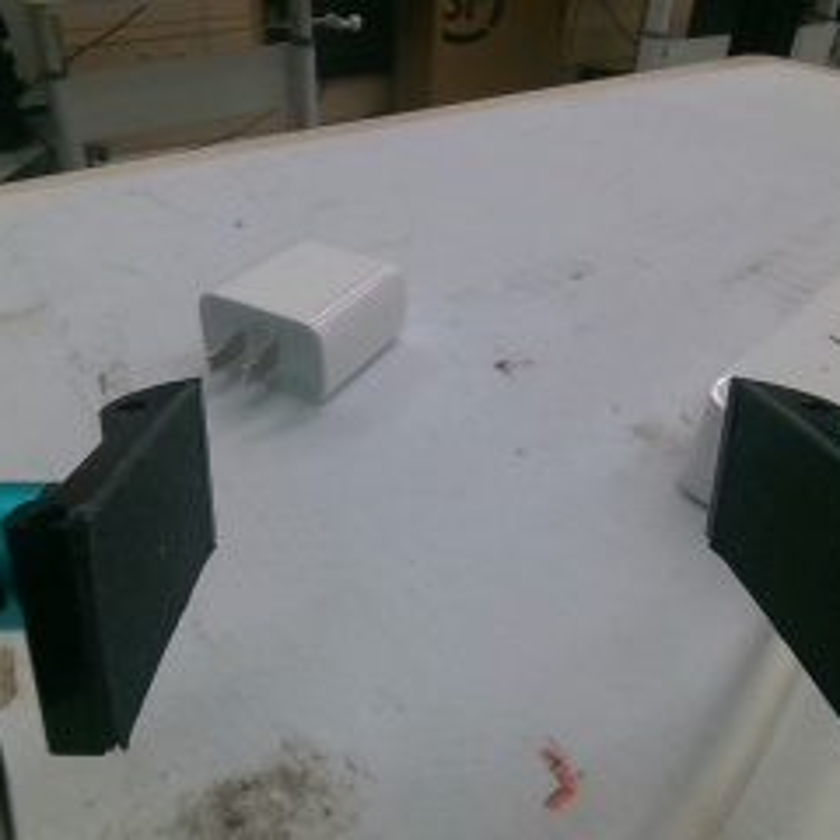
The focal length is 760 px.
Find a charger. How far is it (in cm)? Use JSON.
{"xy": [309, 320], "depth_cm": 21.7}
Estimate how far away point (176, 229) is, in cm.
33.3
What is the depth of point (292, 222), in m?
0.34
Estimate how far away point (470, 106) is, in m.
0.49
